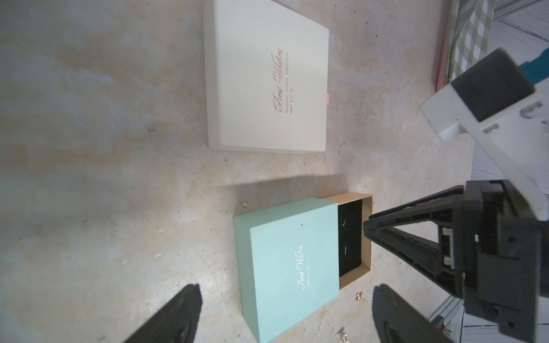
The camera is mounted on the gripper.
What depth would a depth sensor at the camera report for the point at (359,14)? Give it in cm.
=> 23.0 cm.
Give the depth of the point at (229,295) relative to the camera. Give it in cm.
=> 16.7 cm.
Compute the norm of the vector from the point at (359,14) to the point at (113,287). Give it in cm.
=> 33.9 cm.
